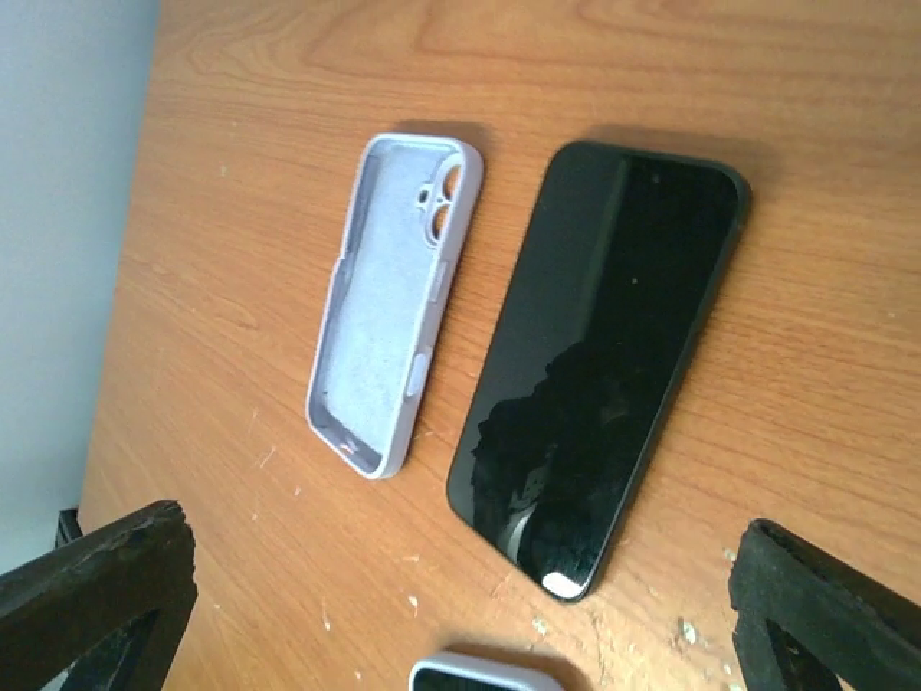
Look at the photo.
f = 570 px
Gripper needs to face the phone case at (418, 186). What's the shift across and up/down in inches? 0.9 in left and 0.7 in up to line up with the phone case at (418, 186).
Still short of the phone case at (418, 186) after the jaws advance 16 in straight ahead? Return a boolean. False
